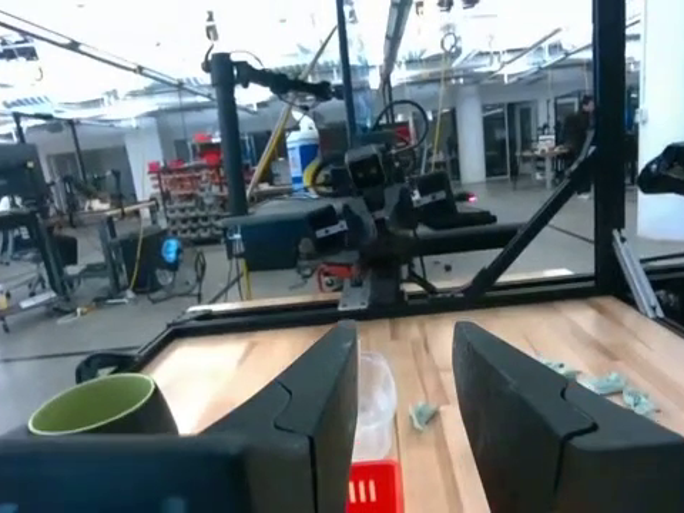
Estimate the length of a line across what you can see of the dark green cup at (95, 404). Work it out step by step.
Actual size ≈ 8.6 cm
Edge pixels: (43, 405), (165, 403)
Size in the image = √((165 − 43)² + (405 − 403)²) = 122 px
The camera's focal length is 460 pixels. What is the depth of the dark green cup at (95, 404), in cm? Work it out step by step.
Depth = focal length × actual size / size in the image = 460 × 8.6 / 122 = 32.4 cm
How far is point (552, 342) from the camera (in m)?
0.522
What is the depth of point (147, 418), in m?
0.333
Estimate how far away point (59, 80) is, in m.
3.730
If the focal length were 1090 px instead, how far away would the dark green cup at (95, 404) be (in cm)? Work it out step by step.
Depth = focal length × actual size / size in the image = 1090 × 8.6 / 122 = 76.8 cm
